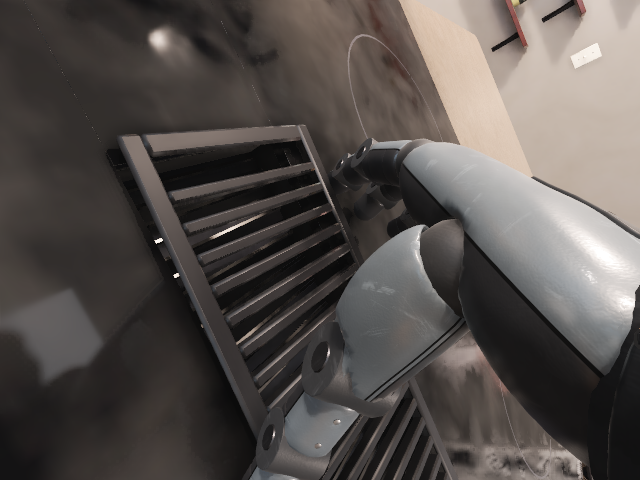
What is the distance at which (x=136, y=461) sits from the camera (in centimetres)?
10.4

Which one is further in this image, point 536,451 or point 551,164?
point 551,164

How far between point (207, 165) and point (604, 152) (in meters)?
2.363

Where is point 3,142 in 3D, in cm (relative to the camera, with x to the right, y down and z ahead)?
(-8.9, -2.8, 10.2)

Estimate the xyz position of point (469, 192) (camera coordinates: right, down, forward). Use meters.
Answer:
(0.036, -0.011, 0.087)

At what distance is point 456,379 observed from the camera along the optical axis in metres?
0.277

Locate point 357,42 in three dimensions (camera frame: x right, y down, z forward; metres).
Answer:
(0.034, -0.177, 0.324)

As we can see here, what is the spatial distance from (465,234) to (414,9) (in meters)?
0.606

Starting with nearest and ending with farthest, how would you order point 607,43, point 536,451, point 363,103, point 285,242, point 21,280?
1. point 21,280
2. point 285,242
3. point 363,103
4. point 536,451
5. point 607,43

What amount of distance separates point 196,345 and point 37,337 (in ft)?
0.152

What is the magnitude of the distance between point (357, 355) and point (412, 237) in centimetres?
3.4

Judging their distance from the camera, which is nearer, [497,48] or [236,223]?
[236,223]

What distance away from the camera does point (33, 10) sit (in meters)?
0.119

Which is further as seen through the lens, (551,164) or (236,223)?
(551,164)

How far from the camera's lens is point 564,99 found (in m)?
1.916

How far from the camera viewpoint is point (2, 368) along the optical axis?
88 mm

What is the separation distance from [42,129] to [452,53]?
744 mm

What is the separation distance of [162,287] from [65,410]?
1.69 inches

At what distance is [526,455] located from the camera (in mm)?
344

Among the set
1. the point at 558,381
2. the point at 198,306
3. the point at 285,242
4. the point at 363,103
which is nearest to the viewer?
the point at 558,381

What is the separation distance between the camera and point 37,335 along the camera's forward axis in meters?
0.095

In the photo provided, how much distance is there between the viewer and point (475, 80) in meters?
0.803

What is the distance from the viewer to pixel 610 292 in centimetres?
5.4
